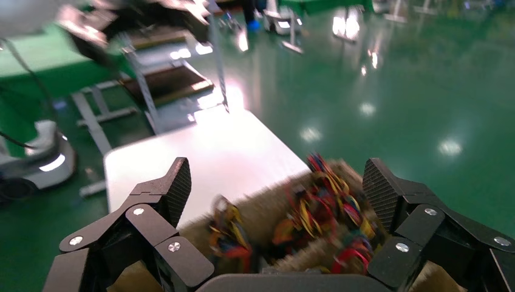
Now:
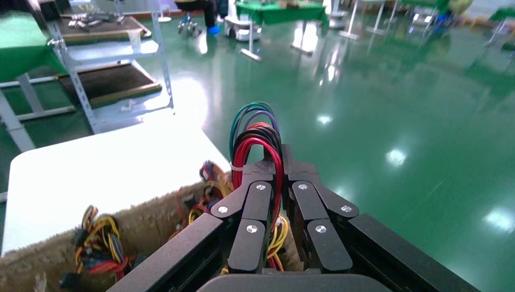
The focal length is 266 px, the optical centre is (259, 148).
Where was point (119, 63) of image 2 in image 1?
[173, 65]
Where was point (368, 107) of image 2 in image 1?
[421, 94]
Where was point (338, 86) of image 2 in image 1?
[384, 73]
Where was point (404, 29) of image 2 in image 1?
[458, 6]
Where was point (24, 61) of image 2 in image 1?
[103, 69]
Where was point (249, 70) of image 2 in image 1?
[291, 63]
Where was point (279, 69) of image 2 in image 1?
[321, 60]
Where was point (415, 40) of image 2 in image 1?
[472, 17]
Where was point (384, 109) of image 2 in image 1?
[439, 96]
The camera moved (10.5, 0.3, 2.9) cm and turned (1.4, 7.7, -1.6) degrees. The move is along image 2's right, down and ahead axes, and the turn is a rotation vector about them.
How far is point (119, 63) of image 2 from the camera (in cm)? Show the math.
Same point in image 1: (173, 65)
Lens distortion: small
Without the rotation = (173, 65) rotated by (-1.4, -7.7, 1.6) degrees = (135, 65)
Parallax in x = 135 - 119 = 16 px
Pixels from centre = 135 - 259 = -124 px
Depth = (focal length * move right - pixels from centre * move ahead) / parallax = (266 * 10.5 - (-124) * 2.9) / 16 = (2793 - (-359.6)) / 16 = 3152.6 / 16 = 197.0 cm
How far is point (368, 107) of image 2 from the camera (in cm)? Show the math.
Same point in image 1: (421, 94)
Lens distortion: small
Without the rotation = (421, 94) rotated by (-1.4, -7.7, 1.6) degrees = (376, 108)
Parallax in x = 376 - 368 = 8 px, too small to triangulate
Depth by eye: about 256.3 cm
